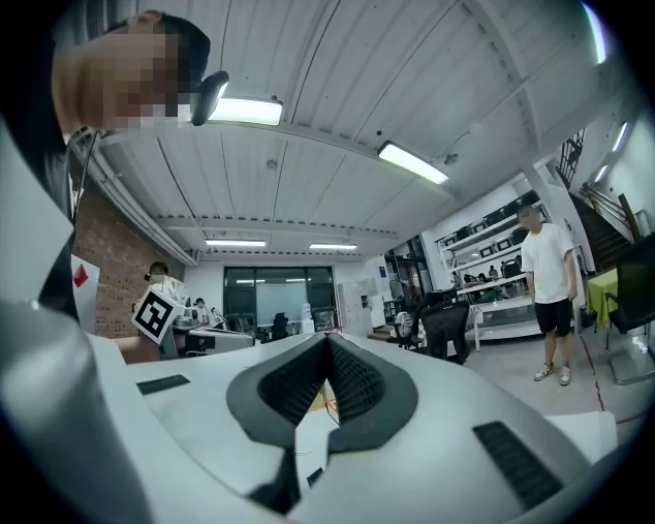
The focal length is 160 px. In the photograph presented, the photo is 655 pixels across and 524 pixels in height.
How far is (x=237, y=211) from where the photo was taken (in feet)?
8.340

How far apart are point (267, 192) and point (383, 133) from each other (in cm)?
184.0

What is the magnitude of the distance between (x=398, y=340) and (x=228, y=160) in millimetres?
3642

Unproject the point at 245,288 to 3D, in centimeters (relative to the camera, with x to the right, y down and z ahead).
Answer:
(-234.5, 77.8, 414.1)

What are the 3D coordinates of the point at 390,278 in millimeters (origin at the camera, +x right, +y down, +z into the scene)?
(2128, 570, 5098)

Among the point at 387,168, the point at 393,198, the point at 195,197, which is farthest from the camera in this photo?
the point at 393,198

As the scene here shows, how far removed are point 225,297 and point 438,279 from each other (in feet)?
21.265

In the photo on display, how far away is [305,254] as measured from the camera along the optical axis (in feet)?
15.954

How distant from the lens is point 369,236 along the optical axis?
3.927 m

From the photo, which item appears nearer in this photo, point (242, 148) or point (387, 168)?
point (242, 148)

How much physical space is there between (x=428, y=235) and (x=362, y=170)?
420.3 centimetres

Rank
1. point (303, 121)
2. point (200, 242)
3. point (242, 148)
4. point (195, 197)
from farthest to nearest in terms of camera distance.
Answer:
point (200, 242) → point (195, 197) → point (242, 148) → point (303, 121)

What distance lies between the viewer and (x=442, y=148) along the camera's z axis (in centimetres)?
157.7

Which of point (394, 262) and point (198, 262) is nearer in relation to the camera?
point (198, 262)

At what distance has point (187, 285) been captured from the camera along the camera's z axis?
3.444 meters

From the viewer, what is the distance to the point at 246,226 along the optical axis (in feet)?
9.145

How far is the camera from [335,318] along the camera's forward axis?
4.781 metres

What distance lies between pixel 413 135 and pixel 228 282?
512.5 cm

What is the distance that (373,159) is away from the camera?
1.570m

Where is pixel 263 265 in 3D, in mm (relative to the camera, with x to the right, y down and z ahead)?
(-1879, 97, 4426)

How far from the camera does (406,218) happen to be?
3.501 m

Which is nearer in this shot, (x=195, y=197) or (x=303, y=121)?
(x=303, y=121)

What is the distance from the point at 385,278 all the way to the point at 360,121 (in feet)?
15.850
